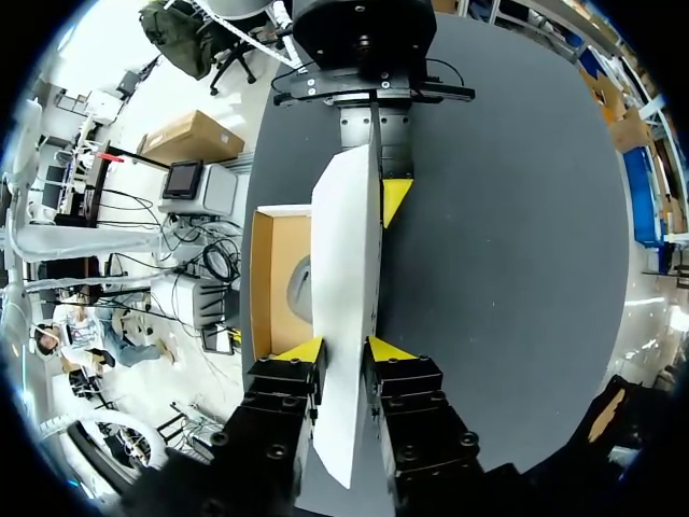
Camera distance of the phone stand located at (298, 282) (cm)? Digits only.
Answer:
27.0
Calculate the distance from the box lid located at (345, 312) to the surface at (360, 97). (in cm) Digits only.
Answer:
13.2
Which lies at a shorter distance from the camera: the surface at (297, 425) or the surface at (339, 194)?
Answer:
surface at (297, 425)
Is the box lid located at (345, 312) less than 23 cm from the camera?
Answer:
yep
